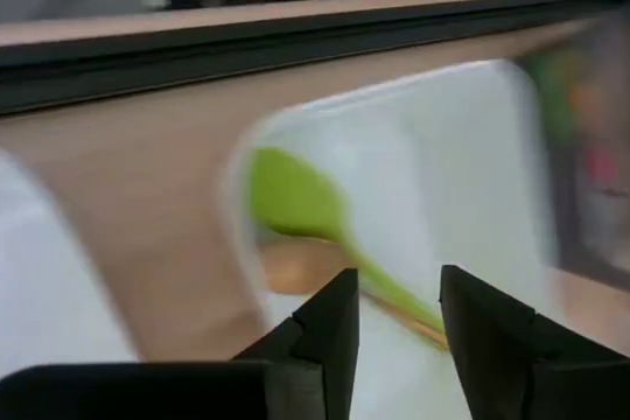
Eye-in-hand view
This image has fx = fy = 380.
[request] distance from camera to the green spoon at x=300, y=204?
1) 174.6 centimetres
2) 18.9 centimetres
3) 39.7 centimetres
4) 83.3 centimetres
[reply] 2) 18.9 centimetres
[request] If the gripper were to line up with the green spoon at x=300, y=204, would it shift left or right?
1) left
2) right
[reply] 1) left
